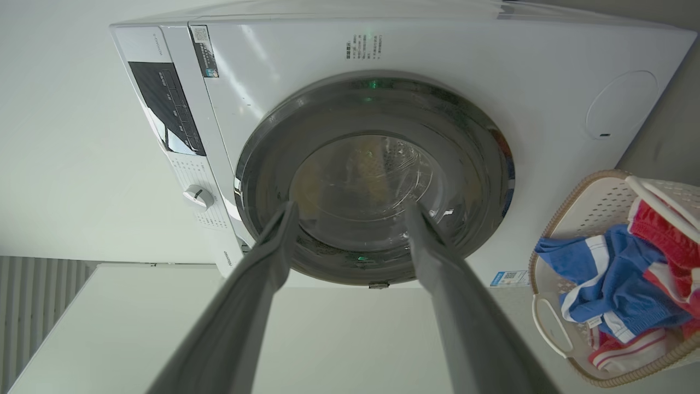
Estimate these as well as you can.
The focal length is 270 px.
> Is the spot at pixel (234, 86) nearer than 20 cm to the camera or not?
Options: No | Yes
No
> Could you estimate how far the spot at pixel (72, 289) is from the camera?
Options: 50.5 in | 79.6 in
79.6 in
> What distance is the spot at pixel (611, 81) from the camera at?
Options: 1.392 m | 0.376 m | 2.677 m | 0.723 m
0.376 m
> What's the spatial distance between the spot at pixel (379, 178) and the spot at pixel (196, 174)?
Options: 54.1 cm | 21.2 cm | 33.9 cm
33.9 cm
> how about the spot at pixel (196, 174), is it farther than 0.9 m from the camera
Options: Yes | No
No
